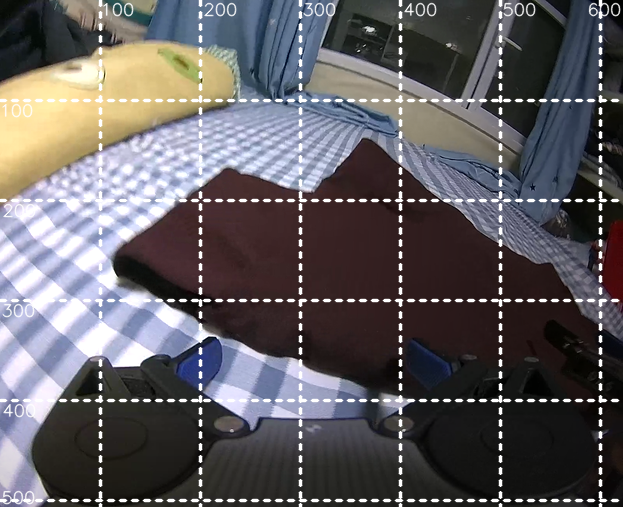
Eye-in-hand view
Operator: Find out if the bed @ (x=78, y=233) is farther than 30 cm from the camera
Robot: no
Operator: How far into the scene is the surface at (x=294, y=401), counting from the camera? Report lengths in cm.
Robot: The depth is 14.9 cm.
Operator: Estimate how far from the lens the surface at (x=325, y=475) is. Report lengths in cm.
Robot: Close to 4.4 cm.
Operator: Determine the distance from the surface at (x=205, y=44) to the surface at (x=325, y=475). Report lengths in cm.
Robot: Around 160.3 cm.
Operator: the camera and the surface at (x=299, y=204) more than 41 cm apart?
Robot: no
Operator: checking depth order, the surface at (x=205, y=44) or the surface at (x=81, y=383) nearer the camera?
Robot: The closer one is the surface at (x=81, y=383).
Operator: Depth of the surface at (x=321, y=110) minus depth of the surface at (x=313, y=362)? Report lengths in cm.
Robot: The gap is 89.6 cm.
